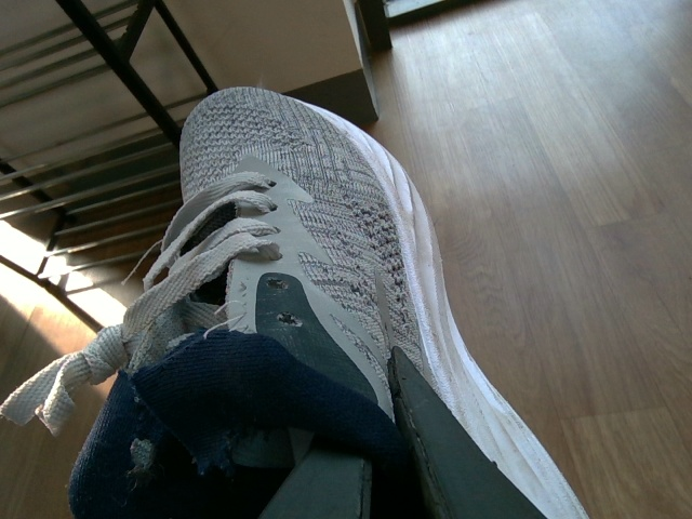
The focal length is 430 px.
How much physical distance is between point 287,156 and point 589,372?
20.54 inches

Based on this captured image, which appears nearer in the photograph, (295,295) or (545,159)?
(295,295)

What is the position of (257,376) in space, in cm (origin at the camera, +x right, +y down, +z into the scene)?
(-1.4, 1.7, 6.6)

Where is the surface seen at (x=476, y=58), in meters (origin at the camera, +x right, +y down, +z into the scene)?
(0.280, -0.443, 0.921)

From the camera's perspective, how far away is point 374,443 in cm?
6.5

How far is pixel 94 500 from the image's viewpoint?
83 mm

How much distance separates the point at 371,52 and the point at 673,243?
79.3cm

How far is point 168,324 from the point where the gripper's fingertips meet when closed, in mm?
51

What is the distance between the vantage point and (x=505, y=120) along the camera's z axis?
789 millimetres

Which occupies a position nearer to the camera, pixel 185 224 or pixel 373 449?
pixel 373 449

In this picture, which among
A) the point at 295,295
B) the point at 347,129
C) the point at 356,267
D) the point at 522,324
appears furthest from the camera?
the point at 522,324

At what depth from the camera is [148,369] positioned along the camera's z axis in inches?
2.77

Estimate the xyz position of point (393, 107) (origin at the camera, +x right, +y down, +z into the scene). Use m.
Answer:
(0.099, -0.330, 0.904)

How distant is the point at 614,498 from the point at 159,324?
543 millimetres

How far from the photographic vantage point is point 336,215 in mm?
134

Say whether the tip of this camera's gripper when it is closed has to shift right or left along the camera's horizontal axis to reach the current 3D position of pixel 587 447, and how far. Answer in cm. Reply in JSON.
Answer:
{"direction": "right", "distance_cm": 27.0}

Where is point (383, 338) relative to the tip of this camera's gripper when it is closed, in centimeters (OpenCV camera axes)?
(0.1, -0.5, 0.0)

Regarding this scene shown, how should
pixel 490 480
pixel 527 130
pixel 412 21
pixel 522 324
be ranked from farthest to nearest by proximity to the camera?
pixel 412 21 → pixel 527 130 → pixel 522 324 → pixel 490 480

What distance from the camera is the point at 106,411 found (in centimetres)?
8.3

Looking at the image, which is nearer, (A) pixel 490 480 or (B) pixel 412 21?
(A) pixel 490 480

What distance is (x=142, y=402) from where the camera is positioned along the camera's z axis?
7.6cm

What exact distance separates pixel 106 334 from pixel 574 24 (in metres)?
1.09

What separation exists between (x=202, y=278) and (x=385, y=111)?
34.35 inches

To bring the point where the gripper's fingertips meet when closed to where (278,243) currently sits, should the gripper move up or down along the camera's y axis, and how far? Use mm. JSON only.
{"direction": "up", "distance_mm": 28}

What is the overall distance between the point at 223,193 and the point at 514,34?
102.0 cm

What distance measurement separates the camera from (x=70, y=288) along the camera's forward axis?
853mm

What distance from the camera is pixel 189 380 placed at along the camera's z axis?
6.9 cm
